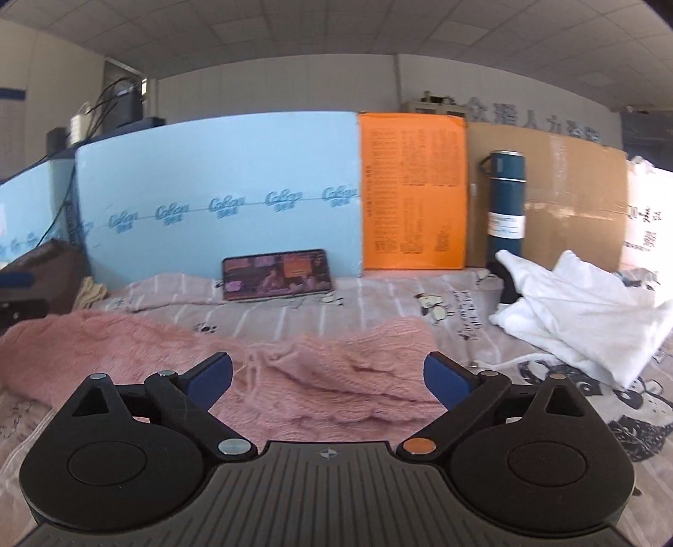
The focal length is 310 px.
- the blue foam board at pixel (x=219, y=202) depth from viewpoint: 43.3 cm.
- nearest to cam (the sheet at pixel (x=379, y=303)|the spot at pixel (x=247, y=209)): The sheet at pixel (x=379, y=303).
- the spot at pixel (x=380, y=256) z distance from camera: 55.8 cm.
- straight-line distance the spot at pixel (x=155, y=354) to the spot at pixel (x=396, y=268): 42.6 cm.
